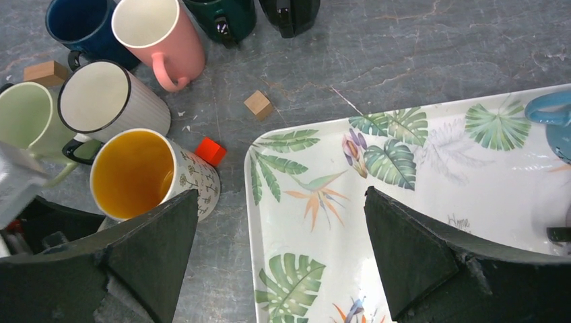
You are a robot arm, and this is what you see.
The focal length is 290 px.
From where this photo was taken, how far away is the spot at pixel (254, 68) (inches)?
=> roughly 16.0 in
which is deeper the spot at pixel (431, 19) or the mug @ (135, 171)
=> the spot at pixel (431, 19)
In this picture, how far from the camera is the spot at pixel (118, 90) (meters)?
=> roughly 0.342 m
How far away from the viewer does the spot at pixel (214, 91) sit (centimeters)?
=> roughly 40.7 cm
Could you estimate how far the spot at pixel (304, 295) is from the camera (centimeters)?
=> roughly 32.5 cm
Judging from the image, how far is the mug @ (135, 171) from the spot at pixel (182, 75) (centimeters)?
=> roughly 14.7 cm
